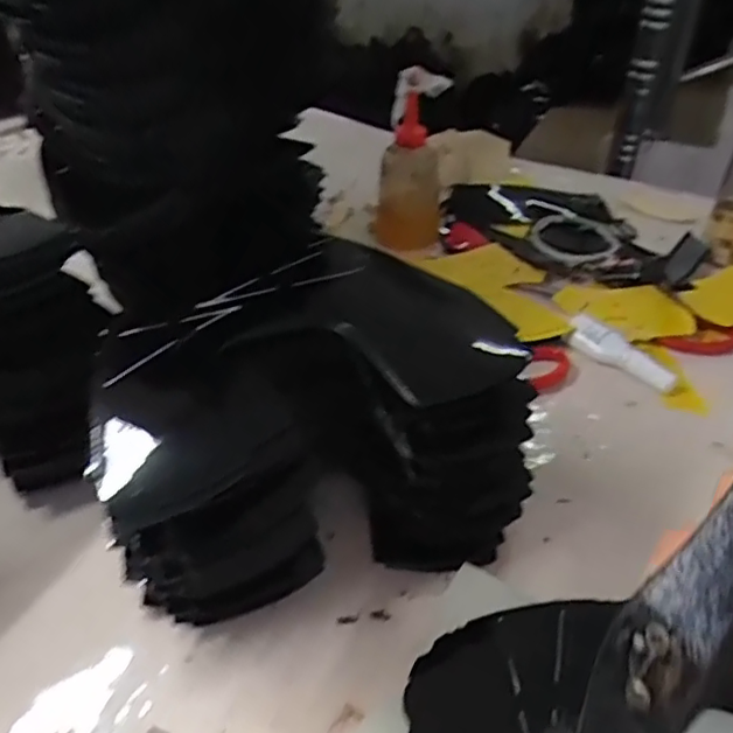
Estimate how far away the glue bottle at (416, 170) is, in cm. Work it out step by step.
Edges: (420, 66), (402, 253)
Physical size ≈ 17.8 cm
Size in the image = sqrt((420 - 402)^2 + (253 - 66)^2) = 188 px
Focal length ≈ 670 px
Distance = focal length * physical size / size in the image = 670 * 17.8 / 188 = 63.4 cm
